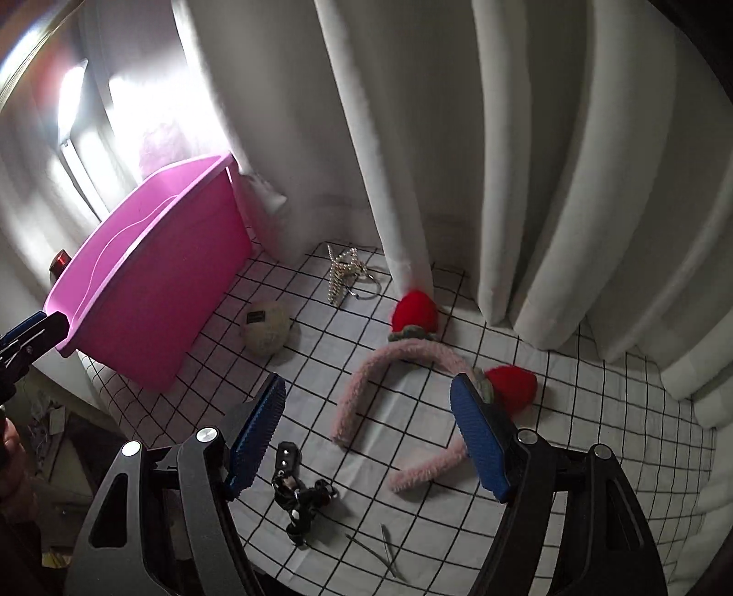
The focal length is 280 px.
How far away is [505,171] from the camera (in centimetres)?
17.7

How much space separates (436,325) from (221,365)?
28.5 cm

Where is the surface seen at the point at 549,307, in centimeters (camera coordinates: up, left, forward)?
(0.5, -18.7, 24.7)

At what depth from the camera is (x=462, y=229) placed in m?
0.342

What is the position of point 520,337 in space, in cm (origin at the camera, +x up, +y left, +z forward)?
(-3.1, -19.2, 31.8)

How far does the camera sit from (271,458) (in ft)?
0.884

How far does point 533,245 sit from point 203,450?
0.324 metres

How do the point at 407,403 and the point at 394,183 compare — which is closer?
the point at 394,183

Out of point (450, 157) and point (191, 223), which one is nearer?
point (450, 157)

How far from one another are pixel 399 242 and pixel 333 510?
0.937ft

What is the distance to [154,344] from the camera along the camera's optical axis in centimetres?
28.7

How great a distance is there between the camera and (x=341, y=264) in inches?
14.98

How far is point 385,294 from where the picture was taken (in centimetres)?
38.0

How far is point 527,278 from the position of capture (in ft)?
0.869

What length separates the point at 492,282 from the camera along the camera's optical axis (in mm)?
279

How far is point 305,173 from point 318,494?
388 millimetres

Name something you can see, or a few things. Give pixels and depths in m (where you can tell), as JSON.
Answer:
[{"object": "grey hair clip", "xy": [390, 556]}, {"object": "beige round pouch", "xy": [268, 332], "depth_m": 0.323}, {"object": "pink furry headband", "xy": [403, 394], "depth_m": 0.298}, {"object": "pink tub", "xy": [151, 293], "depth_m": 0.267}, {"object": "pearl necklace", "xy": [341, 272]}, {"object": "black chain bracelet", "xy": [300, 494]}]

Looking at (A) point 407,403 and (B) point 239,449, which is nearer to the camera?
(B) point 239,449
